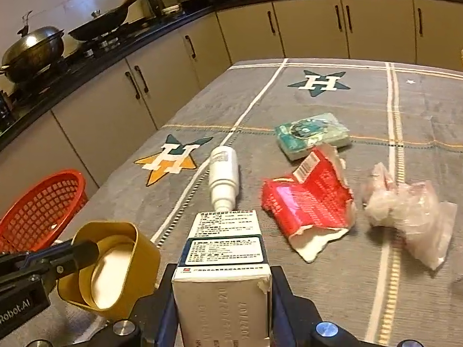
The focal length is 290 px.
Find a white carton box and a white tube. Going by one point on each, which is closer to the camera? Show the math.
White carton box: at (222, 277), depth ≈ 9.6 cm
White tube: at (222, 161), depth ≈ 29.3 cm
Depths: 9.6 < 29.3
Answer: white carton box
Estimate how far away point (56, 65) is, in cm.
97.3
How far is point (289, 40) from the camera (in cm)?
138.0
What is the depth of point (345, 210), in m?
0.22
